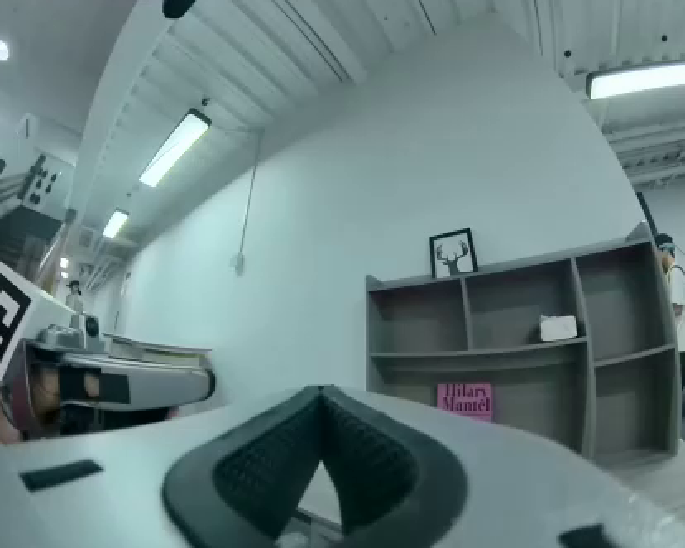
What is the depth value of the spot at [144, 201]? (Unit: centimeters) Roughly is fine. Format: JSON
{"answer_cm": 278}
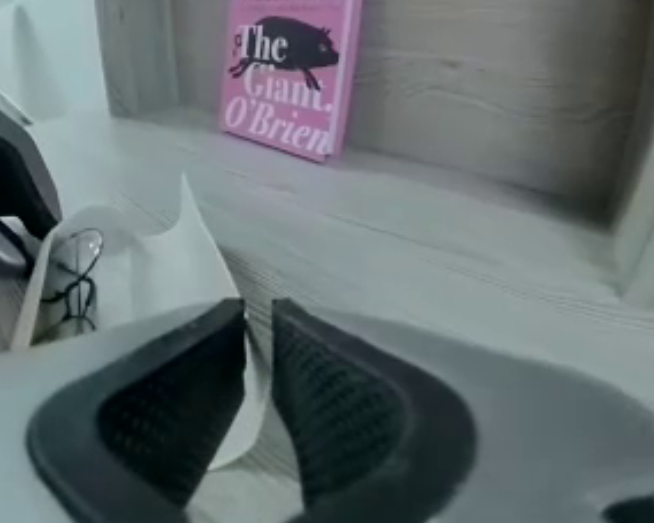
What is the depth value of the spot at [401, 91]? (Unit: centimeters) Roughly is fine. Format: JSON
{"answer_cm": 32}
